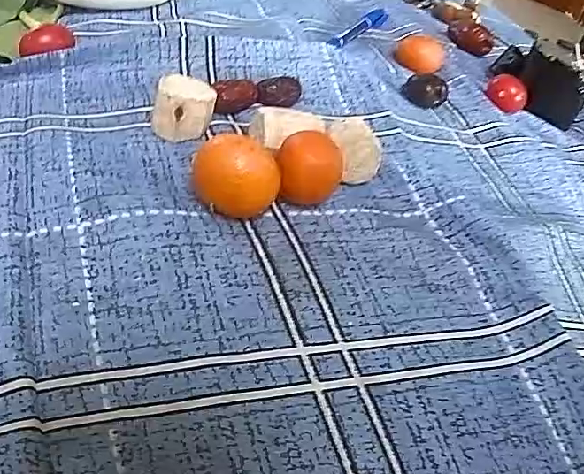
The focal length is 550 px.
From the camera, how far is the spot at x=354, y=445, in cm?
About 16 cm
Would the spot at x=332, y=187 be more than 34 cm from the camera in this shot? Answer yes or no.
No
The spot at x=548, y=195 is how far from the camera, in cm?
About 31 cm
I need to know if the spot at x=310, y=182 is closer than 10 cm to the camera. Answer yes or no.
No
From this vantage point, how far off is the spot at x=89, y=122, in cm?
About 26 cm
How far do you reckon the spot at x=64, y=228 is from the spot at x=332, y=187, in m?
About 0.11 m
